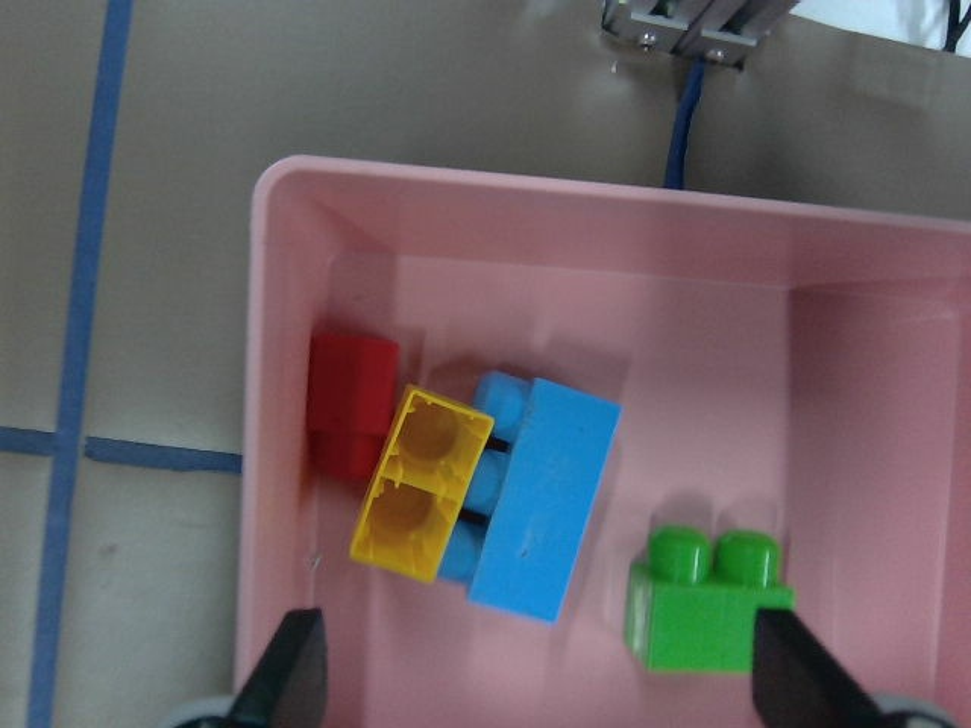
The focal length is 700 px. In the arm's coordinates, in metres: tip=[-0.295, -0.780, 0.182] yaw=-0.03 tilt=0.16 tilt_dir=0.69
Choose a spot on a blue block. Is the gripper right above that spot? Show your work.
Blue block: pixel (562, 428)
Going straight down, the gripper lands at: (481, 502)
Offset right in the picture ≈ 0.034 m
Offset up in the picture ≈ 0.031 m
Picture right, in the arm's axes = (cos(yaw), sin(yaw)) = (cos(-0.03), sin(-0.03)) = (1.000, -0.030)
Picture up, in the arm's axes = (-sin(yaw), cos(yaw)) = (0.030, 1.000)
Move = offset right * picture right + offset up * picture up = 0.034 * (1.000, -0.030) + 0.031 * (0.030, 1.000) = (0.035, 0.030) m
New position = tip + move = (-0.295, -0.780) + (0.035, 0.030) = (-0.260, -0.750) m
Length of the move = sqrt(0.035^2 + 0.030^2) = 0.046 m
Lined up (within 0.02 m)? 0.046 >= 0.02, so no
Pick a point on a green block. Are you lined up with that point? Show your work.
Green block: pixel (692, 602)
Going straight down, the gripper lands at: (481, 502)
Offset right in the picture ≈ 0.096 m
Offset up in the picture ≈ -0.050 m
Picture right, in the arm's axes = (cos(yaw), sin(yaw)) = (cos(-0.03), sin(-0.03)) = (1.000, -0.030)
Picture up, in the arm's axes = (-sin(yaw), cos(yaw)) = (0.030, 1.000)
Move = offset right * picture right + offset up * picture up = 0.096 * (1.000, -0.030) + (-0.050) * (0.030, 1.000) = (0.095, -0.053) m
New position = tip + move = (-0.295, -0.780) + (0.095, -0.053) = (-0.200, -0.833) m
Length of the move = sqrt(0.095^2 + (-0.053)^2) = 0.109 m
Lined up (within 0.02 m)? 0.109 >= 0.02, so no
